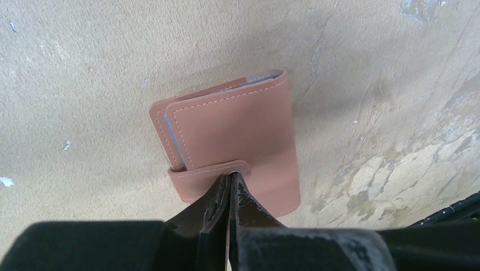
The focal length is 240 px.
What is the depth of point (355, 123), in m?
0.188
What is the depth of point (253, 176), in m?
0.161
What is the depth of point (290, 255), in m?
0.030
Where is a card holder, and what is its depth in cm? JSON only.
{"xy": [224, 124], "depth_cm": 13.8}
